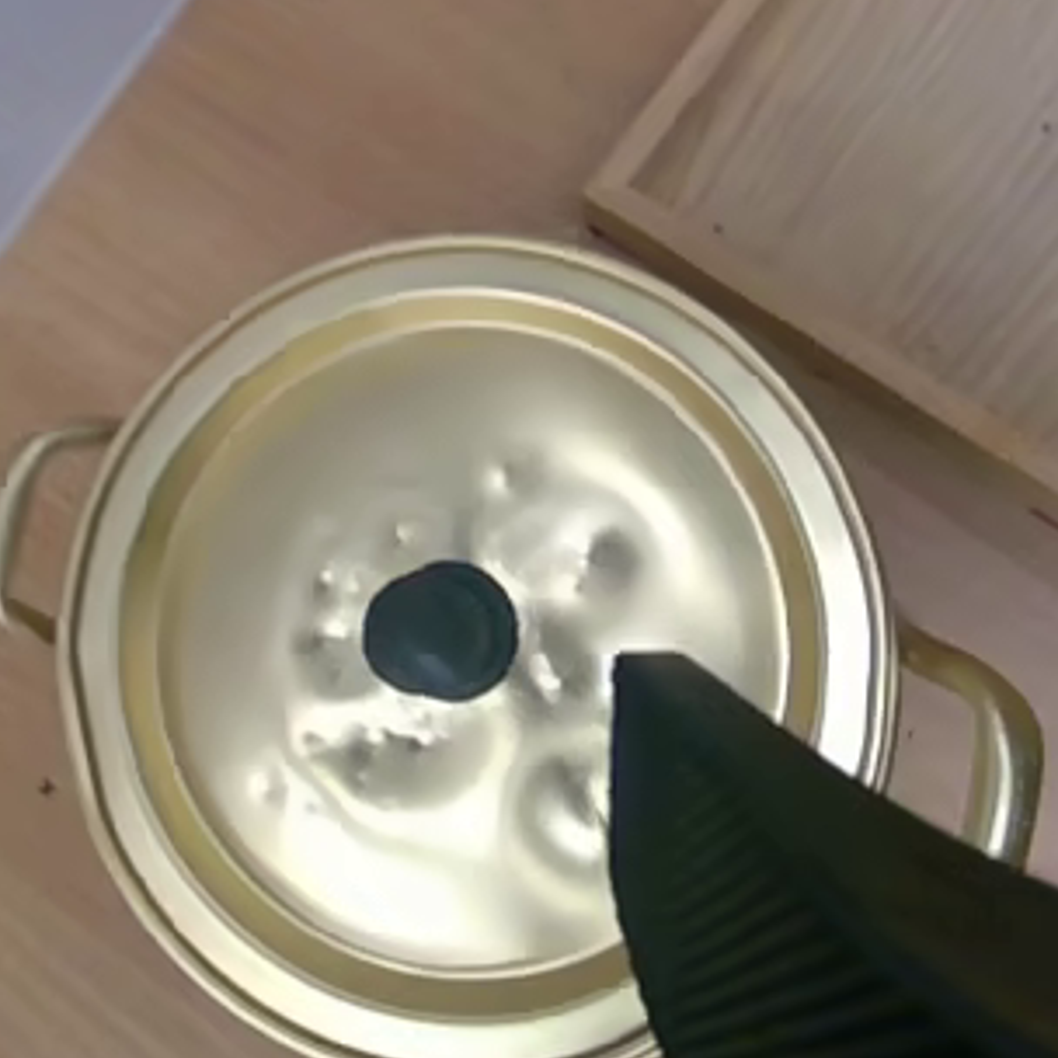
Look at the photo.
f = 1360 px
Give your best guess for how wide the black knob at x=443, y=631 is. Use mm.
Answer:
~29 mm
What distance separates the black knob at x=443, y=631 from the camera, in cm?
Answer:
~25.2 cm
